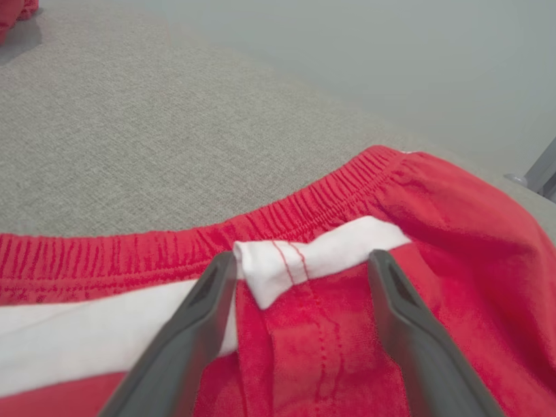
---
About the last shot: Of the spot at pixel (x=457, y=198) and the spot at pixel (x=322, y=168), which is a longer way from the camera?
I think the spot at pixel (x=322, y=168).
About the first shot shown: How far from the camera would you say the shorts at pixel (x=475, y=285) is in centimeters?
It's about 13.0cm away.
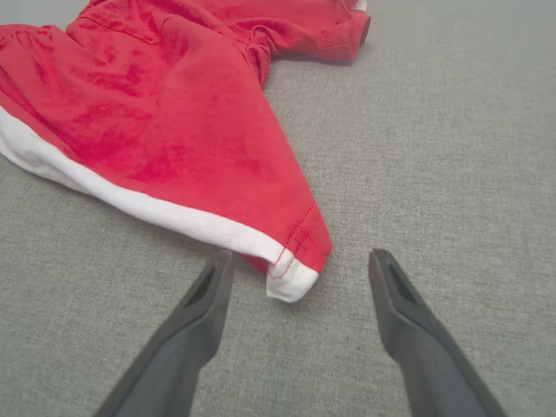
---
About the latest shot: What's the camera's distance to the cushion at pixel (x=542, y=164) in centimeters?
I'd estimate 15.0cm.
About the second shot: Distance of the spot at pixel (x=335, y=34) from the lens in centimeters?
It's about 22.0cm away.
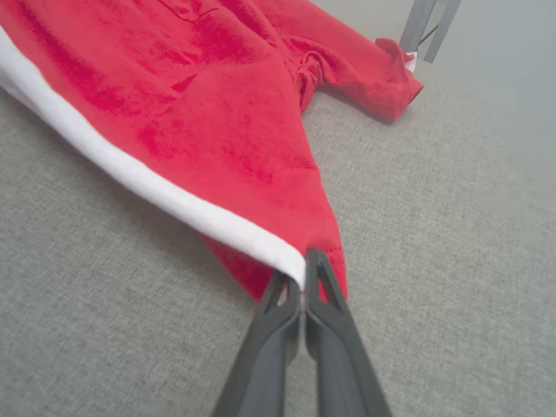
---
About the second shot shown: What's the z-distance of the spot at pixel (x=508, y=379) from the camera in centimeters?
Roughly 10.2cm.
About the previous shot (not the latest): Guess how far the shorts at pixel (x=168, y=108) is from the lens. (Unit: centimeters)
Roughly 18.5cm from the viewpoint.
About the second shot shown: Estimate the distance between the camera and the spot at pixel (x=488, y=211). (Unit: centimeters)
Somewhere near 13.9cm.
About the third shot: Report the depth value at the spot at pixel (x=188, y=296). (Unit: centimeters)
Looks like 12.9cm.
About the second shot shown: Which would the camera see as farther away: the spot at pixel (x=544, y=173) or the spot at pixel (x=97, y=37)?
Looks like the spot at pixel (x=97, y=37).
